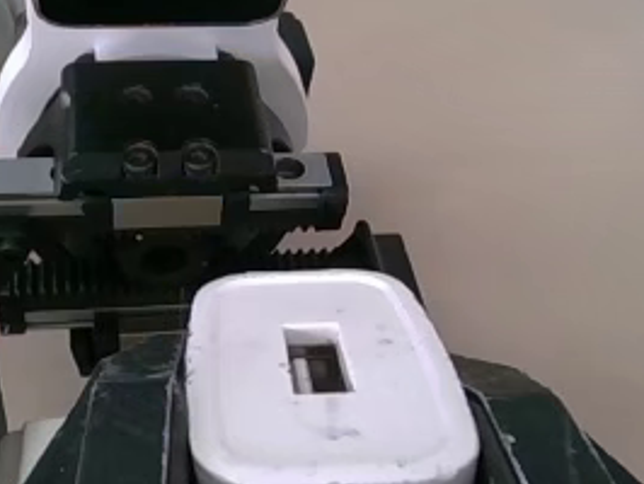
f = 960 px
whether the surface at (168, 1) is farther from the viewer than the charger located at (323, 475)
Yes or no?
Yes.
